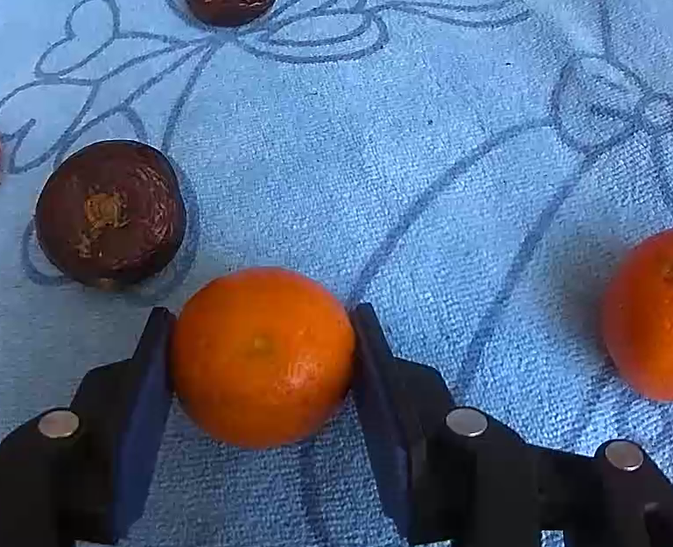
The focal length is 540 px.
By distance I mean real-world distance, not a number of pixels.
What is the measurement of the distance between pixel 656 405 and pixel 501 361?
0.141ft

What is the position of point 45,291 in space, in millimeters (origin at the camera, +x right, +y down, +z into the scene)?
(-85, 8, 143)

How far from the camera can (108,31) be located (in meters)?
0.197

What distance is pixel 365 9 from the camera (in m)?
0.187

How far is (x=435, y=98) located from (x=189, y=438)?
122 millimetres

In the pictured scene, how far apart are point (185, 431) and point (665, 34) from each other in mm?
197

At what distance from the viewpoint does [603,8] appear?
0.544 feet

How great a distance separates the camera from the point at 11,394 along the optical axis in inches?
5.05

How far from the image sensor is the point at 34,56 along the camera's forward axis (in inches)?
7.77

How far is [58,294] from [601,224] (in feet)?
0.507

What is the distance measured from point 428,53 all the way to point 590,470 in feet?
0.469

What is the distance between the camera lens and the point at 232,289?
0.107m

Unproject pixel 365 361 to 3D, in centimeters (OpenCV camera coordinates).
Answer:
(0.6, 1.7, 10.6)

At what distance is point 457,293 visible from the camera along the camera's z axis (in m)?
0.132

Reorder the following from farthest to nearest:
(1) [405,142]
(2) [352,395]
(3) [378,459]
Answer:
1. (1) [405,142]
2. (2) [352,395]
3. (3) [378,459]

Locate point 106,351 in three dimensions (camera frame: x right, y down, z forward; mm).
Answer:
(-60, 22, 133)

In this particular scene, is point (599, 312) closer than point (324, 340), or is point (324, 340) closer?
point (324, 340)

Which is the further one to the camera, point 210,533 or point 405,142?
point 405,142

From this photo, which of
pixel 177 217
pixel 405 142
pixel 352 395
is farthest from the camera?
pixel 405 142

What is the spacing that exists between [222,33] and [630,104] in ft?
0.492

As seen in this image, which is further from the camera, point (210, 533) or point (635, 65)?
point (635, 65)

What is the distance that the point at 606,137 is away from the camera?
14.5cm

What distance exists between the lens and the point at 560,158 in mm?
146
